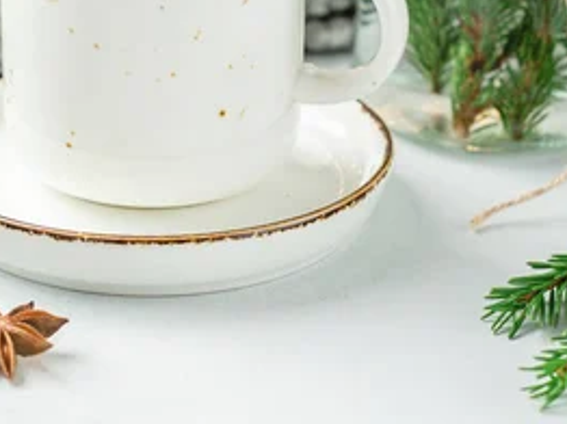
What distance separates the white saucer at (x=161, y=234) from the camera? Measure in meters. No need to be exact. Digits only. 0.66
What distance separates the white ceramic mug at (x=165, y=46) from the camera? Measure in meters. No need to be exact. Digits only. 0.65
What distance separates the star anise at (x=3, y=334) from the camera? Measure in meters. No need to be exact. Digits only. 0.62
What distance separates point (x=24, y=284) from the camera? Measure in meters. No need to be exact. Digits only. 0.66
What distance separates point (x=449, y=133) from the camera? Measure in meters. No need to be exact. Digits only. 0.76
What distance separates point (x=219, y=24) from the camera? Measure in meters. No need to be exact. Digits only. 0.66
